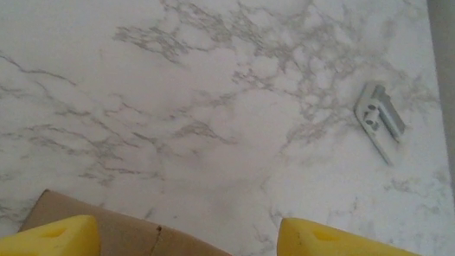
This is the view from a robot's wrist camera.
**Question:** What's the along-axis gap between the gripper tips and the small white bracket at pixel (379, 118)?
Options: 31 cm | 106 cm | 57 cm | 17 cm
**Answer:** 31 cm

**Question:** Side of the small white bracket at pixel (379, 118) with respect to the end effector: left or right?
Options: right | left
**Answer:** right

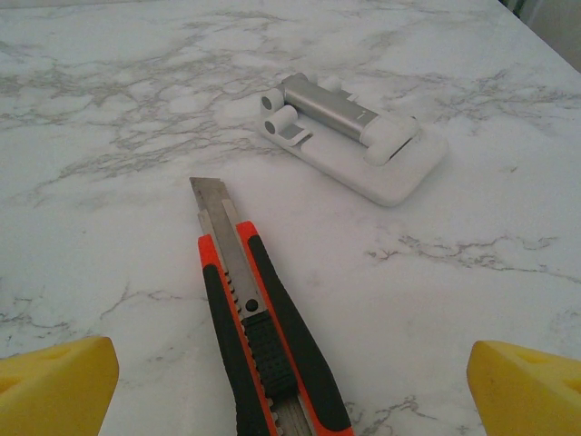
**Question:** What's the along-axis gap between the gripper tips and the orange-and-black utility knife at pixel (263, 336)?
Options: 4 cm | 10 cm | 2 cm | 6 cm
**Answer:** 4 cm

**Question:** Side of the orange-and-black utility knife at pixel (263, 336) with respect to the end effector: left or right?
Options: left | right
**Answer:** left

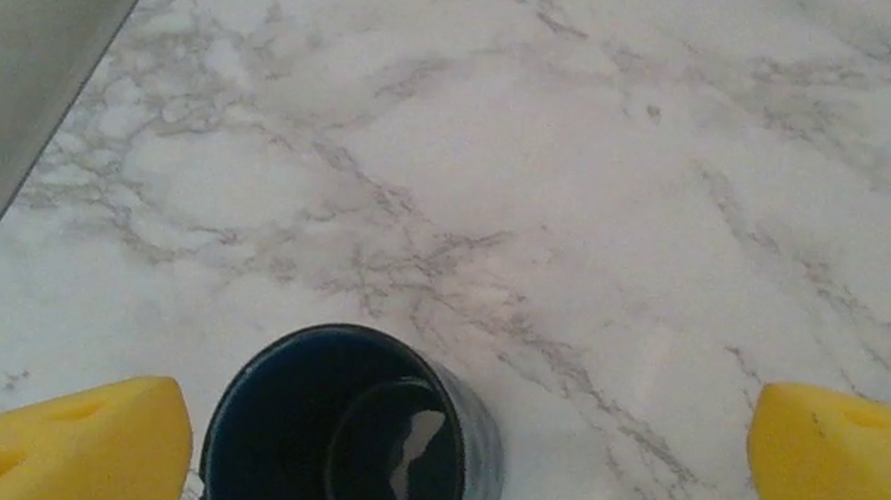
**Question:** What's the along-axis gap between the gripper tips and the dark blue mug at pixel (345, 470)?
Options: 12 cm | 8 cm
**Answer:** 12 cm

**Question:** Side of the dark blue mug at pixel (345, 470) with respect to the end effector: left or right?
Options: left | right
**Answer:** left

